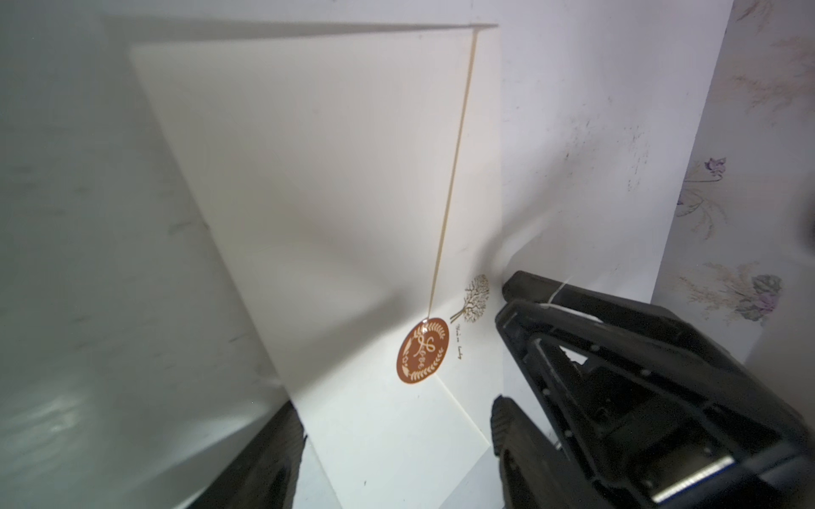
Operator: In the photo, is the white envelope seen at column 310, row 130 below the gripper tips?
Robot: No.
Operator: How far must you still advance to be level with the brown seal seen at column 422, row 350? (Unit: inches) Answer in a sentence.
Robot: The fingertips would draw even with the brown seal seen at column 422, row 350 after a forward move of 1.2 inches.
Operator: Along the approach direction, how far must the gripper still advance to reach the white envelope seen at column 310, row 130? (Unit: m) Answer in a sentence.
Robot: In the pointing direction, the distance still to close between the jaws and the white envelope seen at column 310, row 130 is 0.016 metres.
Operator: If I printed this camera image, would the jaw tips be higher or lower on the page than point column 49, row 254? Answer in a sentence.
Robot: The jaw tips are lower in the camera image.
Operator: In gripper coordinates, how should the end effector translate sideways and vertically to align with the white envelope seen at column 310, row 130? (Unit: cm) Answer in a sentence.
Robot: In gripper coordinates, pointing the fingers straight at the white envelope seen at column 310, row 130 calls for a shift of 2.4 centimetres to the left and 8.1 centimetres up.
